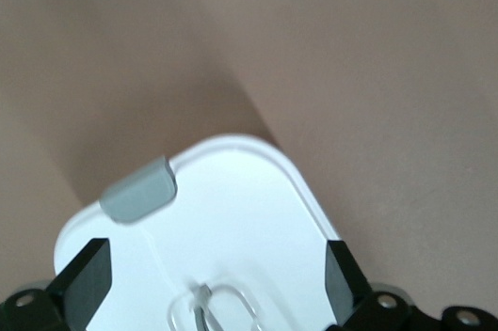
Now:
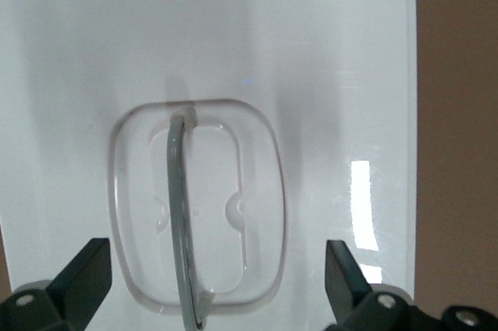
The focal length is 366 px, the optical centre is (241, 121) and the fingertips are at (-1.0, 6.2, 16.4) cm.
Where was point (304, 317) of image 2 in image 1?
out of view
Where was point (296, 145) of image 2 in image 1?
[272, 280]
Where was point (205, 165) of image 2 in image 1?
[228, 313]
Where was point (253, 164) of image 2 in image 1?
[254, 300]
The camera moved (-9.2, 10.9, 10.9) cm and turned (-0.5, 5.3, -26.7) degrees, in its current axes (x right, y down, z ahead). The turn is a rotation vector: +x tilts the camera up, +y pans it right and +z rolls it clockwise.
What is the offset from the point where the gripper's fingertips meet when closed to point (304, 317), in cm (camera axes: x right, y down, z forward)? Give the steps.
Match in image 1: out of view, so can't triangulate
Estimated depth ≈ 21.2 cm
Right of the camera ≈ 3.7 cm
Down from the camera ≈ 11.5 cm
From the fingertips = (right, down, depth) - fingertips = (3.7, 11.5, 21.2) - (-1.0, 6.2, 16.4) = (4.7, 5.3, 4.8) cm
Between the fingers? no
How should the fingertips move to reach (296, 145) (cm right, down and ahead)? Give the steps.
Match in image 1: (272, 280)
Lens distortion: small
Without the rotation = (272, 280) rotated by (0.5, -5.3, 26.7) degrees = (165, 266)
Parallax in x = 165 - 296 = -131 px
Pixels from centre = 165 - 241 = -76 px
Depth = (focal length * move right - pixels from centre * move ahead) / parallax = (366 * (-9.2) - (-76) * 10.9) / (-131) = (-3367.2 - (-828.4)) / (-131) = -2538.8 / (-131) = 19.4 cm
Right of the camera = (x - centre x) * depth / focal length = (296 - 241) * 19.4 / 366 = 2.9 cm
Down from the camera = (y - centre y) * depth / focal length = (145 - 121) * 19.4 / 366 = 1.3 cm
From the fingertips = (right, down, depth) - fingertips = (2.9, 1.3, 19.4) - (-1.0, 6.2, 16.4) = (3.9, -4.9, 3.0) cm
Between the fingers? no
